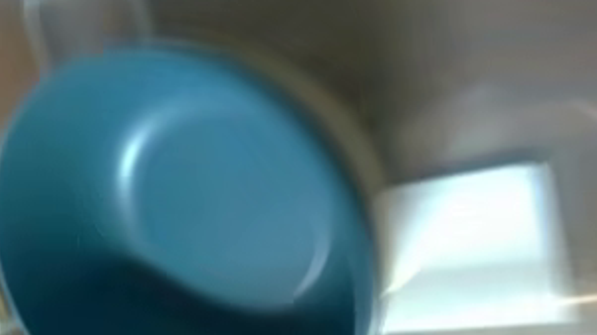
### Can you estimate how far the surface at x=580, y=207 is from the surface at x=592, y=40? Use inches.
2.6

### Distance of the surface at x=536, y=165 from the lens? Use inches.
10.8

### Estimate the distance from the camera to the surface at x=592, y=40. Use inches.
10.1

